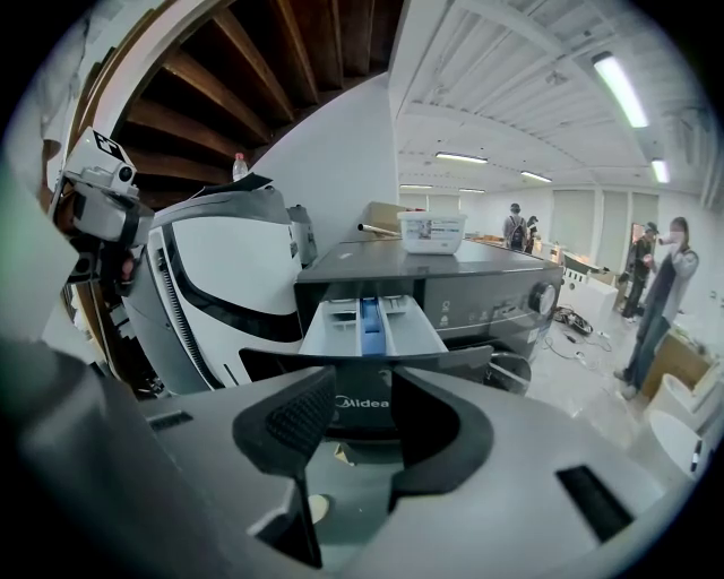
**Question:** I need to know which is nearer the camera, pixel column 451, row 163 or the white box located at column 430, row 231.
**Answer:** The white box located at column 430, row 231, it seems.

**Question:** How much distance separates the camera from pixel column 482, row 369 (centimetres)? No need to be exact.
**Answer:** It's roughly 11 cm from the lens.

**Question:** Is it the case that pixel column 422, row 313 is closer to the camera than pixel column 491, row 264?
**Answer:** yes

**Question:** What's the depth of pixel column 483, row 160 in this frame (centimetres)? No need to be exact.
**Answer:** Depth: 280 cm.

